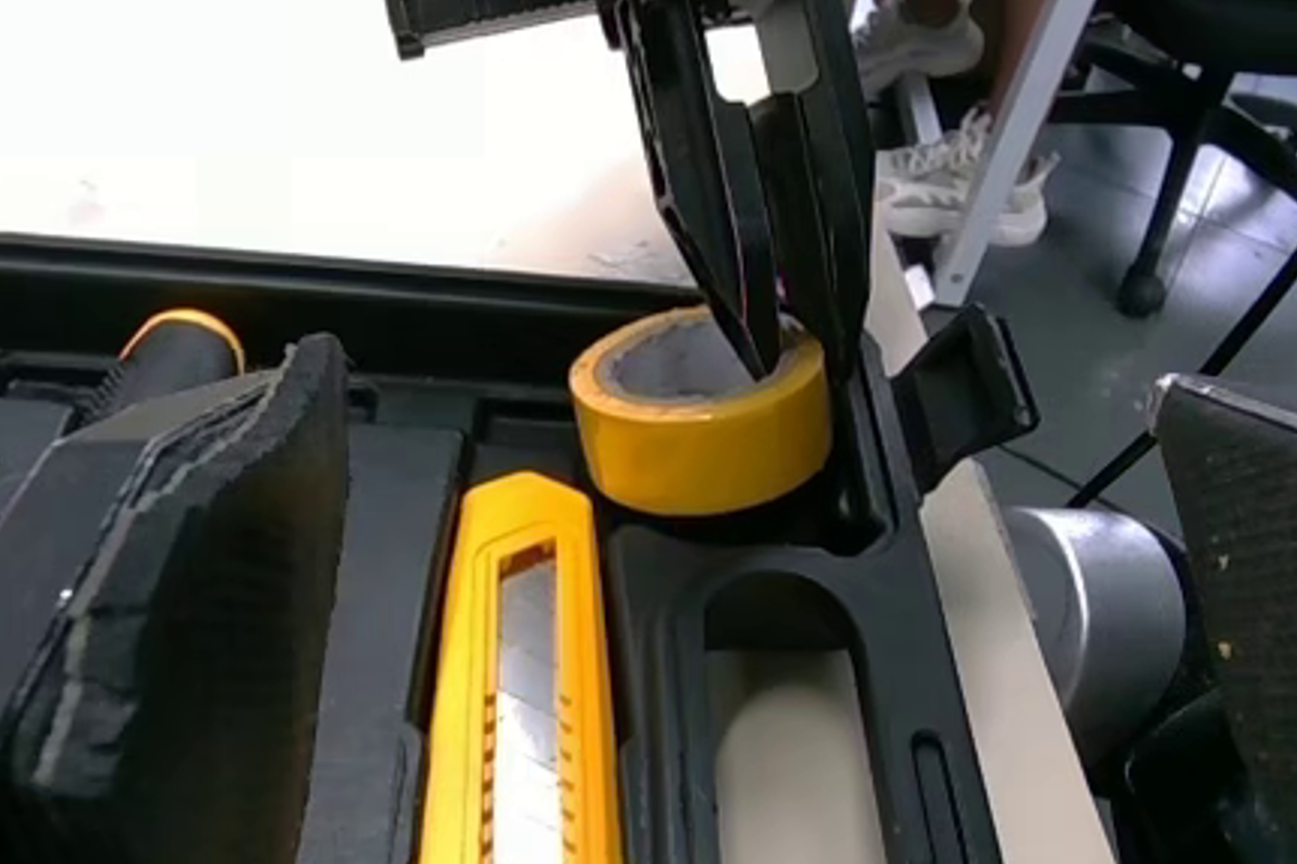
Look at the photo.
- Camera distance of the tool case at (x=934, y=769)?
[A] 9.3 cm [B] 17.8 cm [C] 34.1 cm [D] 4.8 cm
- B
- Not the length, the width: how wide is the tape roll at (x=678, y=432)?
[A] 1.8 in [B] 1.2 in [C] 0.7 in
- A
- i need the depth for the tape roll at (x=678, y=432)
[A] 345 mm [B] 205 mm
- B
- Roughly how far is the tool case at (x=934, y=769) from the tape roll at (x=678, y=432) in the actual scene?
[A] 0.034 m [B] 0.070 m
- B
